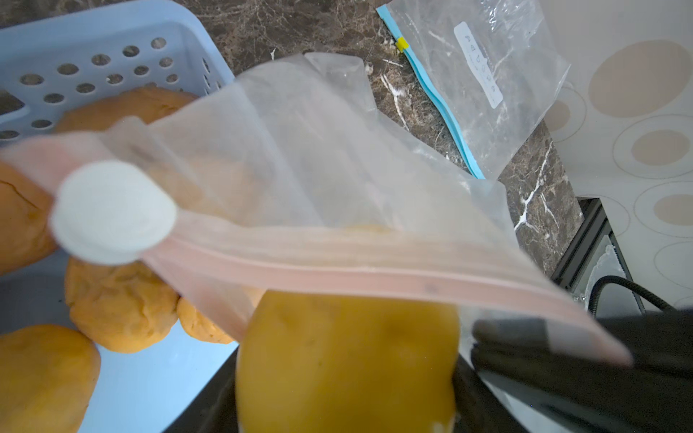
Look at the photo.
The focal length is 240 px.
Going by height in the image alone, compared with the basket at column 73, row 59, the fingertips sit lower.
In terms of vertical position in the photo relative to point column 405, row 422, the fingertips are further up.
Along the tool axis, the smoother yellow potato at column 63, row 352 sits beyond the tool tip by 2.2 cm.
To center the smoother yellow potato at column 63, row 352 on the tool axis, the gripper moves 14.9 cm to the left and 3.1 cm down.
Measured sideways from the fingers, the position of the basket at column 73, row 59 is 13.4 cm to the left.
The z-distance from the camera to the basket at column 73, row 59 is 12.0 cm.
